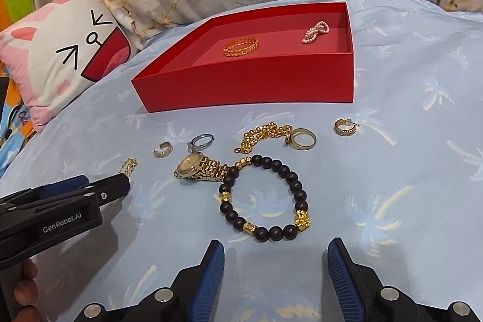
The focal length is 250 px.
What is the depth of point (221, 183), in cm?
17.6
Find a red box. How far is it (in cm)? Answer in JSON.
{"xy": [286, 70], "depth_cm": 20.1}
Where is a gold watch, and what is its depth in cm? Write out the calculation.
Location: (196, 166)
Endpoints: (200, 180), (202, 154)
Size in the image = √((202 − 200)² + (180 − 154)²) = 26 px
Real size ≈ 1.8 cm
Distance from the camera = focal length × real size / size in the image = 250 × 1.8 / 26 = 17.3 cm
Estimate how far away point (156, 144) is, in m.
0.226
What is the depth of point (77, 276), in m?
0.140
